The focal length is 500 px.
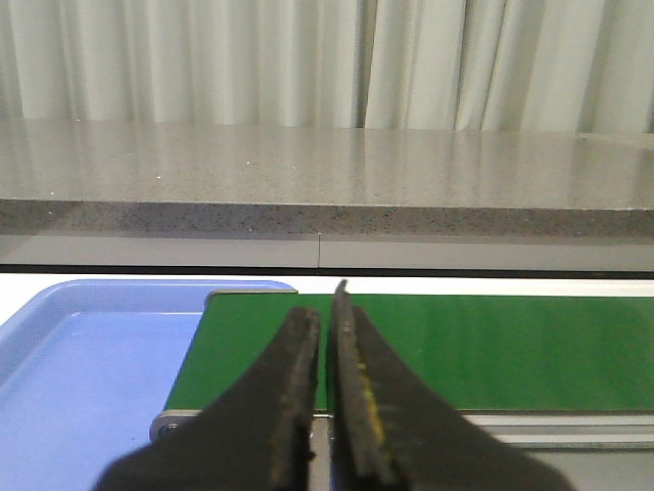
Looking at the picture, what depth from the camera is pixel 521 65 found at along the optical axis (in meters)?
1.15

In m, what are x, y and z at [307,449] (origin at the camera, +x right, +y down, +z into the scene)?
(-0.003, 0.036, 0.081)

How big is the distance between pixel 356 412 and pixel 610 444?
31.0cm

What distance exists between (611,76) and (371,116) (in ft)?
1.86

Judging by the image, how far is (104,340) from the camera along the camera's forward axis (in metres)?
0.48

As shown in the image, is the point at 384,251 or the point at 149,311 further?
the point at 384,251

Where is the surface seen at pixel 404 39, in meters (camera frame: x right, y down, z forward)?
(0.169, -0.406, 1.116)

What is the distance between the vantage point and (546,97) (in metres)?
1.18

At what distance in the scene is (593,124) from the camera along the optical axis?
3.972ft

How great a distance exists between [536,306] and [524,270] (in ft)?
0.74

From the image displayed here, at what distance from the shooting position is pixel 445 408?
0.237ft

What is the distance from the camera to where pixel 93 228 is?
0.60 m

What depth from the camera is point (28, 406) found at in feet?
1.29

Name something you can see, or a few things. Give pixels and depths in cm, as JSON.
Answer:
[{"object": "blue tray", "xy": [82, 359], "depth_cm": 45.1}]

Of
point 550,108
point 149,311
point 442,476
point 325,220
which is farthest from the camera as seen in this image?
point 550,108

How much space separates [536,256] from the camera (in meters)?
0.63

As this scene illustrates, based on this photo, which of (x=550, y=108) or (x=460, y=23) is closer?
(x=460, y=23)

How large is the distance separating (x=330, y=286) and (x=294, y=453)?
1.741ft
